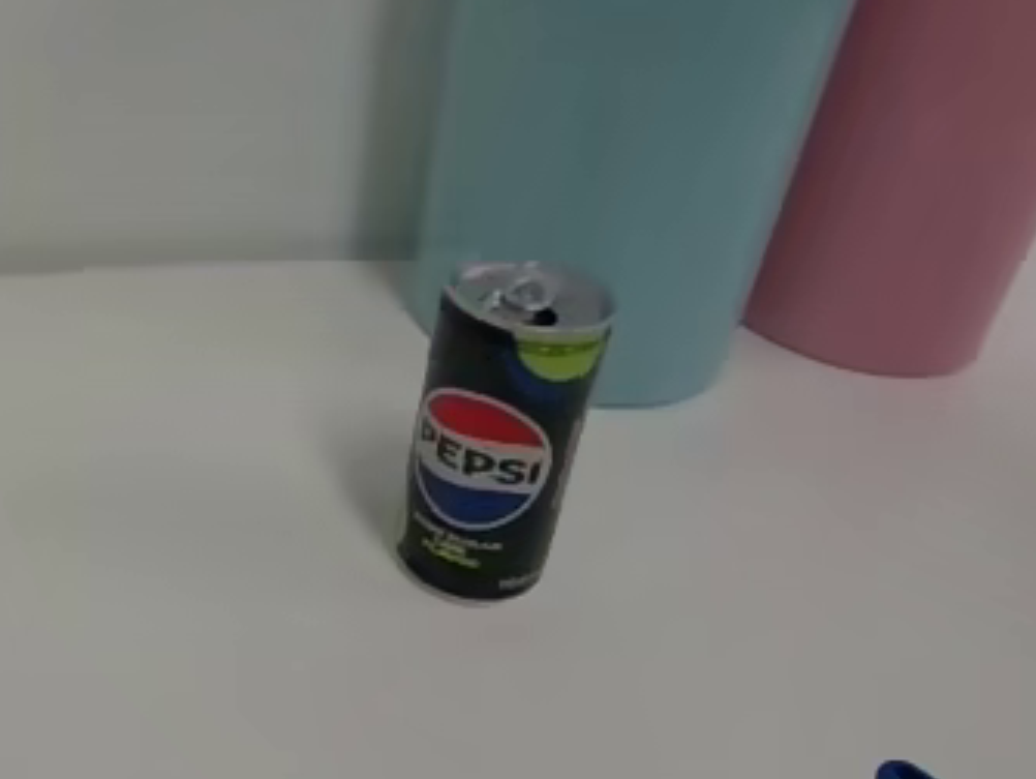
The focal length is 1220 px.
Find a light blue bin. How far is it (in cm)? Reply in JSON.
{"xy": [640, 35], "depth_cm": 42.9}
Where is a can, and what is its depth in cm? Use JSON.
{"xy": [510, 373], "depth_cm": 34.8}
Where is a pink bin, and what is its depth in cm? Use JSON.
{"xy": [991, 13], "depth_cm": 48.8}
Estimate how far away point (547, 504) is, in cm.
38.1
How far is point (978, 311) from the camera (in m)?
0.580
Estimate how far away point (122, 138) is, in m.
0.523
